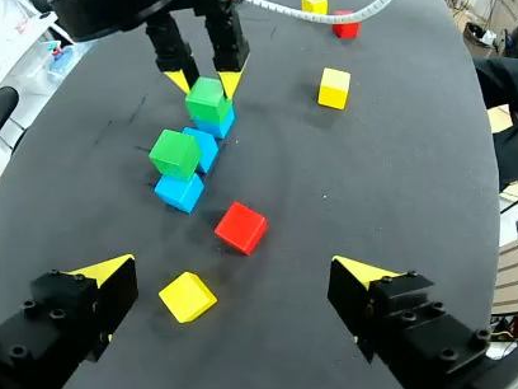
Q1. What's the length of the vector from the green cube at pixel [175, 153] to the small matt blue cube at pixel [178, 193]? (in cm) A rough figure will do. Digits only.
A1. 4

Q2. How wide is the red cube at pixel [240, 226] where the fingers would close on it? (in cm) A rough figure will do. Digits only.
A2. 3

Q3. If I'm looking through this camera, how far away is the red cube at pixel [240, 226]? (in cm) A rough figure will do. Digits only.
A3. 21

